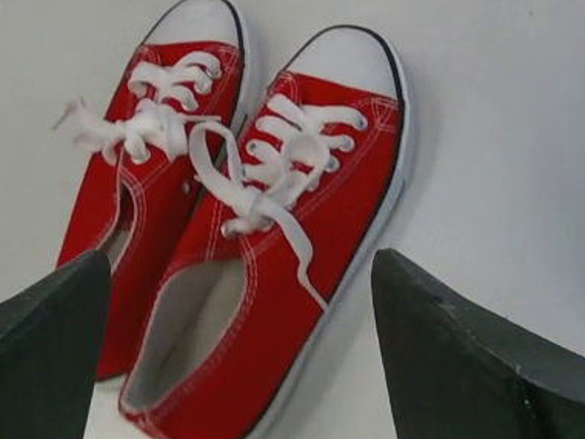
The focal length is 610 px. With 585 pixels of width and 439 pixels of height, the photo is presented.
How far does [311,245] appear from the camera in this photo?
0.910ft

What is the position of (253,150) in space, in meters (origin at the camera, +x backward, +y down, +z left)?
(-0.305, -0.035, 0.020)

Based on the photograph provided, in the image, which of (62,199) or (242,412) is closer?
(242,412)

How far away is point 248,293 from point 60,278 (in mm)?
148

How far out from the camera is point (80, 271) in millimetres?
122

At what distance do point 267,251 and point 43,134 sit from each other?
0.217 meters

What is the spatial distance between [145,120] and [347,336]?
0.479 feet

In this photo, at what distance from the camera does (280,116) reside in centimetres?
31.4

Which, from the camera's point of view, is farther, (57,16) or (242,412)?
(57,16)

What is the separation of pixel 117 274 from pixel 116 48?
22.5 cm

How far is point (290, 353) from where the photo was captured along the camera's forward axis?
10.78 inches

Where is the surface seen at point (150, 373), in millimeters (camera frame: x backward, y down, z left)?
(-246, 62, 58)

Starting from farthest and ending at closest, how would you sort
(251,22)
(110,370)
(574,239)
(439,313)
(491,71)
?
(251,22) → (491,71) → (574,239) → (110,370) → (439,313)

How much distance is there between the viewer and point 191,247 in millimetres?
276

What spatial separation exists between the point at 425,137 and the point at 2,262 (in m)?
0.263

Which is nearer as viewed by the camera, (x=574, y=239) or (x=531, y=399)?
(x=531, y=399)

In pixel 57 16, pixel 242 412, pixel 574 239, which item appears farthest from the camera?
pixel 57 16

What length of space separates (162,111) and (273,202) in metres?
0.068

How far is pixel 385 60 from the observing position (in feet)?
1.086

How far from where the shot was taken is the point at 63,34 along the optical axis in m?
0.445

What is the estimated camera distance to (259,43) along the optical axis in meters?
0.409

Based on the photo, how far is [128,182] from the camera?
11.11 inches

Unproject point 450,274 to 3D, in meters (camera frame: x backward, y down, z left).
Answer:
(-0.314, 0.028, -0.080)
